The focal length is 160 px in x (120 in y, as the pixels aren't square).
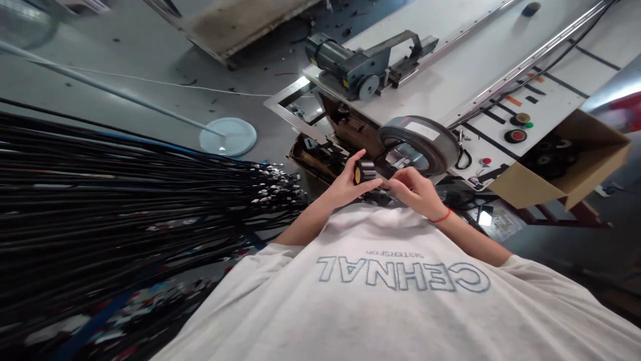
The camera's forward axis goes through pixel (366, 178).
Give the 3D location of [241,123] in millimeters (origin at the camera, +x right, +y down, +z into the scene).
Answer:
(-1110, -646, 1412)

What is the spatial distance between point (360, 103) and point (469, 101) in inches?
14.22

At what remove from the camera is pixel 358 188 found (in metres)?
0.261

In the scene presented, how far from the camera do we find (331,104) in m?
0.680

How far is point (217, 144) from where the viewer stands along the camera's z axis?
1523mm

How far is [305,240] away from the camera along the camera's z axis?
0.937ft

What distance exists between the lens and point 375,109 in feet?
1.742

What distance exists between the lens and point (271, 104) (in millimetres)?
556

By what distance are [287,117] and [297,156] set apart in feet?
1.415

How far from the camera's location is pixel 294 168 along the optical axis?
137.3cm

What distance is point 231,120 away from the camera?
135.3 cm

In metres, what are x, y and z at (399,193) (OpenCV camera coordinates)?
(0.055, 0.031, 0.259)

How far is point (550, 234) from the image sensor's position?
1.565m

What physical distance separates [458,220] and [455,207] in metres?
1.269

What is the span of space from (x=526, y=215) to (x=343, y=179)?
138.7cm

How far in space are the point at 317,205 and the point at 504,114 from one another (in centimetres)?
70.8

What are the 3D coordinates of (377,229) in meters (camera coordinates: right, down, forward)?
(0.022, 0.127, 0.300)
